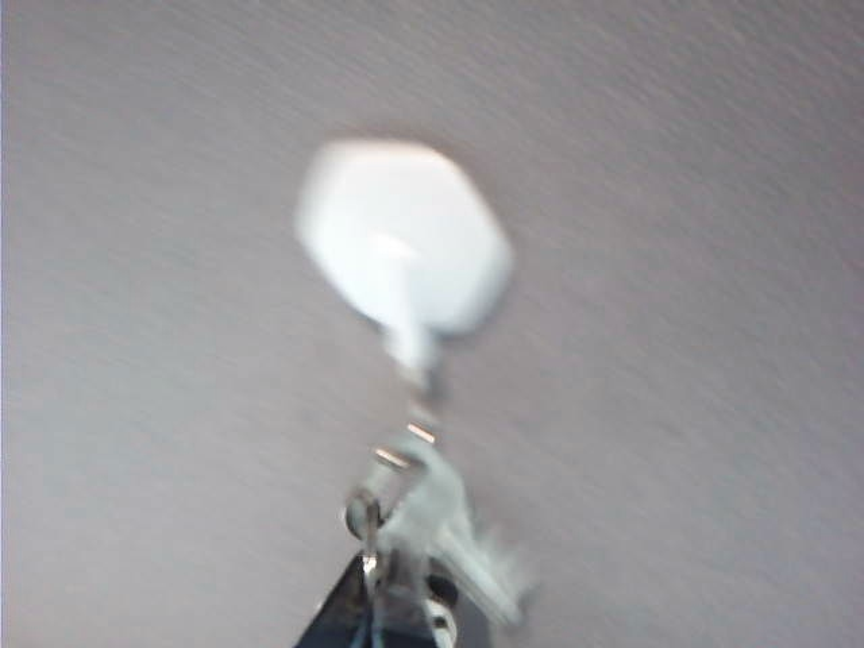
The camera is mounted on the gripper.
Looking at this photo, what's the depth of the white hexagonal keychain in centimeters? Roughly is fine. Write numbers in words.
ten centimetres
